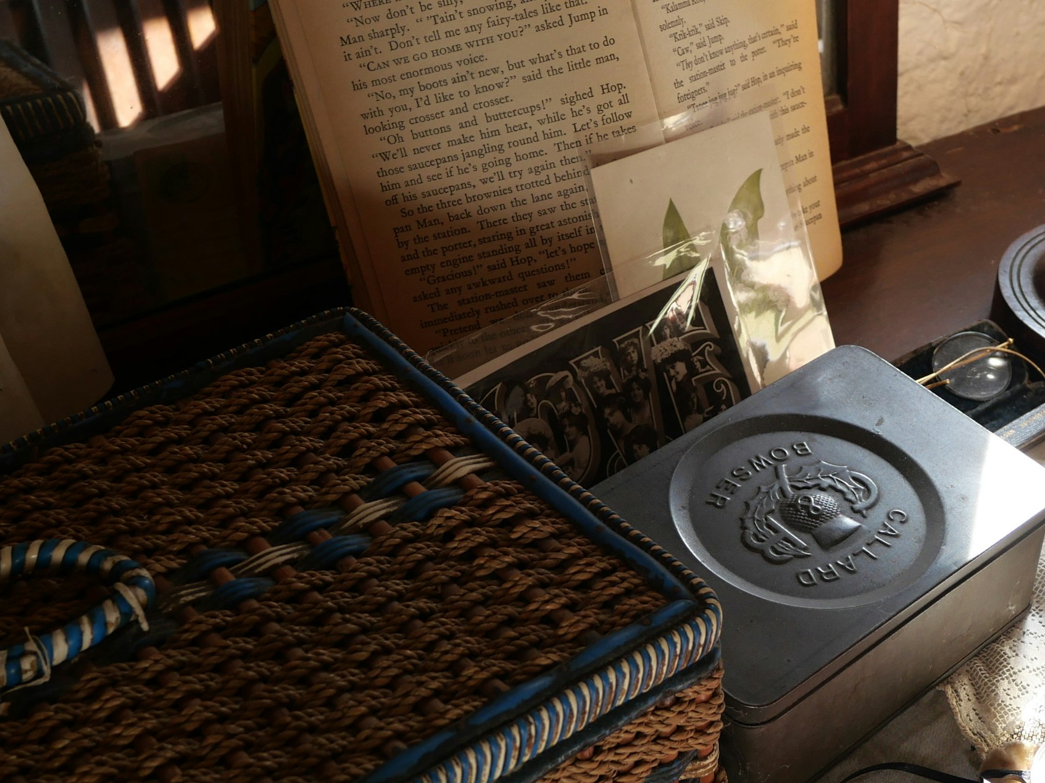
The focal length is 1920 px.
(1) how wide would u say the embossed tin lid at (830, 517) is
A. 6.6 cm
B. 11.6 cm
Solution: B
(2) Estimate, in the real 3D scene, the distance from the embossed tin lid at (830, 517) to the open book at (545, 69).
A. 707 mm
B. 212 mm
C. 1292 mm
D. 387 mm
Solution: B
